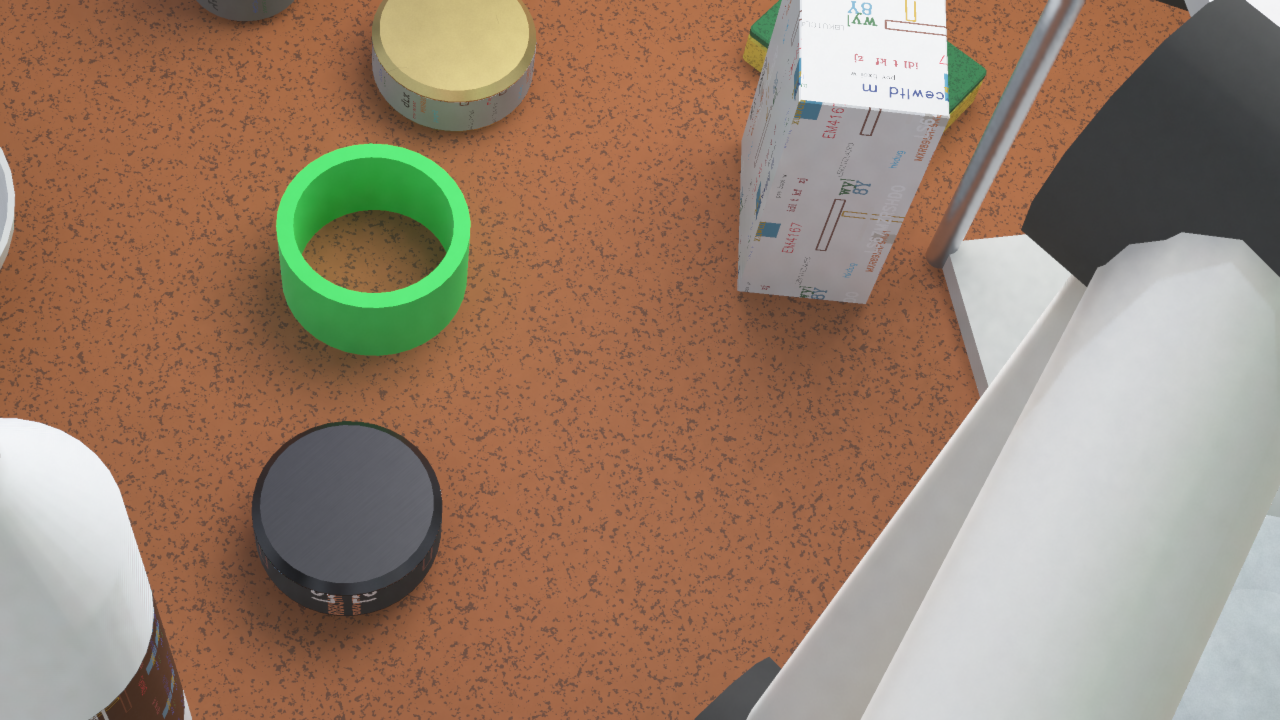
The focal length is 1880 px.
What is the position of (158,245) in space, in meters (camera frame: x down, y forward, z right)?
(-0.057, 0.932, -0.239)

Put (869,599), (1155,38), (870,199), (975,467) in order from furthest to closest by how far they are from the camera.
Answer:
1. (1155,38)
2. (870,199)
3. (869,599)
4. (975,467)

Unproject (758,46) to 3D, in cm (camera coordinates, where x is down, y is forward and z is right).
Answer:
(-16.8, 100.7, 6.4)

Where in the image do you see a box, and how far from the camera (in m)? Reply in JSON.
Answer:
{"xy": [838, 143], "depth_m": 0.838}

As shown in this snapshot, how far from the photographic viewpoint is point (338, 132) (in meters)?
0.975

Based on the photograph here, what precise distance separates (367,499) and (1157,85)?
1.719 ft

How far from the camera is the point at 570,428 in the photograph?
0.911 m

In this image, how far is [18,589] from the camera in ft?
1.899

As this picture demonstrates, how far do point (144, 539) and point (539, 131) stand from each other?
297 millimetres

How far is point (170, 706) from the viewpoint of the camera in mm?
745

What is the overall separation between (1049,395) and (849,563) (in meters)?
0.519

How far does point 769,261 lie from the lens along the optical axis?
93.0cm

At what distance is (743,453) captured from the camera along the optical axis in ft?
3.005

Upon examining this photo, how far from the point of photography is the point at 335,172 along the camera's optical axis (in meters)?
0.914

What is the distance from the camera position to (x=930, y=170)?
3.304ft

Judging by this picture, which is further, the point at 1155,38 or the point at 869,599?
the point at 1155,38

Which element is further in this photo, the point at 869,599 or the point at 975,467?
the point at 869,599

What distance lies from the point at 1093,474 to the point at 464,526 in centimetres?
54.6
